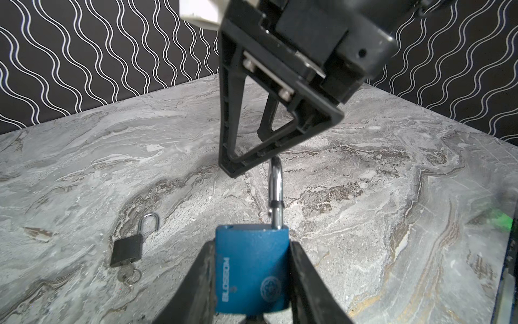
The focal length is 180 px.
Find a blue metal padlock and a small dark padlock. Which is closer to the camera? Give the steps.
Blue metal padlock: at (252, 246), depth ≈ 8.6 cm
Small dark padlock: at (126, 253), depth ≈ 22.4 cm
Depths: 8.6 < 22.4
Answer: blue metal padlock
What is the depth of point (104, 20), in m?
0.419
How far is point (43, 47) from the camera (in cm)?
38.1
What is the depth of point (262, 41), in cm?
7.4
